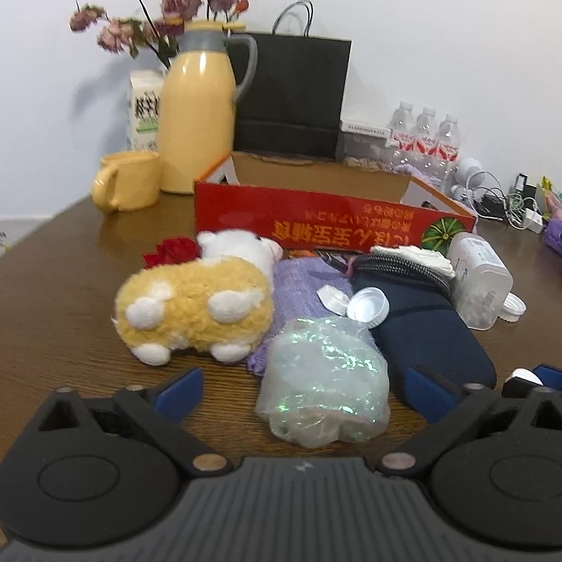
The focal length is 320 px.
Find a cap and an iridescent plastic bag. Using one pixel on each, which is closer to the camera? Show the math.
Cap: at (368, 307), depth ~ 22.3 cm
Iridescent plastic bag: at (325, 385), depth ~ 13.3 cm
Comparison: 13.3 < 22.3
Closer to the camera: iridescent plastic bag
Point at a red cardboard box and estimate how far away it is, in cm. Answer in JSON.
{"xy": [306, 207], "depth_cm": 32.5}
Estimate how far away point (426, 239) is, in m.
0.353
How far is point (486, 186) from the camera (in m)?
0.742
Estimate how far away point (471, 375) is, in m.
0.177
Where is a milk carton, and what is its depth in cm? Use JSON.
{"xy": [145, 82], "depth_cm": 47.4}
